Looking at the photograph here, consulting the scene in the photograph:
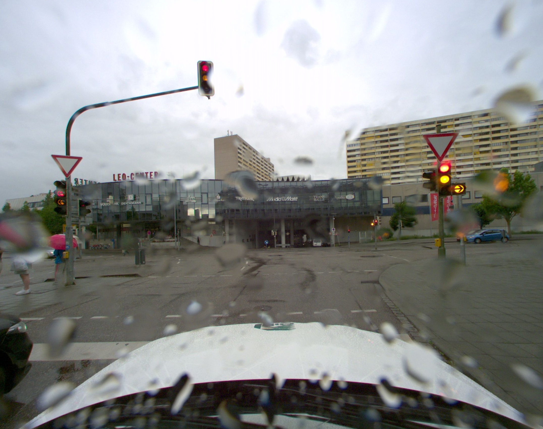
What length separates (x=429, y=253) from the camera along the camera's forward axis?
16.1m

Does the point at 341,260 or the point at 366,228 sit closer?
the point at 341,260

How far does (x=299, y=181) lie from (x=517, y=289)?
43.1 metres

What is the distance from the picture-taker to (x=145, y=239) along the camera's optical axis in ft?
151

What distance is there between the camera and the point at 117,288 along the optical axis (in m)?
7.32

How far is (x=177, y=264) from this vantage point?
1463 cm

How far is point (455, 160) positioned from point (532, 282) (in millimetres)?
3722

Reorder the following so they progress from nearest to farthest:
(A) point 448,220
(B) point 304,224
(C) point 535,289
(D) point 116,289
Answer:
(C) point 535,289 < (D) point 116,289 < (A) point 448,220 < (B) point 304,224

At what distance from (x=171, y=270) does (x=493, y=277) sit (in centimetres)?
1206

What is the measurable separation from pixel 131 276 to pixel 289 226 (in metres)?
50.0

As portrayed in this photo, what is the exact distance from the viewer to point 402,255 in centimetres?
1547

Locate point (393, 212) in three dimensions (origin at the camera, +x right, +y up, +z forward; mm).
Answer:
(23230, 285, 46543)

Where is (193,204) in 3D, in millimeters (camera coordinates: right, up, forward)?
(-13861, 1768, 43316)

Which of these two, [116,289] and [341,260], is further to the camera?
[341,260]

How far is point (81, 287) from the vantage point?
24.4ft

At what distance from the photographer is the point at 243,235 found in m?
53.3

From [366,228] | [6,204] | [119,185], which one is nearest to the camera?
[119,185]

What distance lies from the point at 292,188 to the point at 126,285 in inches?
1642

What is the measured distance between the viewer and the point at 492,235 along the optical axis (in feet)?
83.8

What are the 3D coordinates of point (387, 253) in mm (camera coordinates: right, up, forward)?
(8260, -2751, 17330)

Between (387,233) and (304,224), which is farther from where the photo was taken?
(304,224)

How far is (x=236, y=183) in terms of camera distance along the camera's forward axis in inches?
1795

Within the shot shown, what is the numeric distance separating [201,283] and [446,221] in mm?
48477
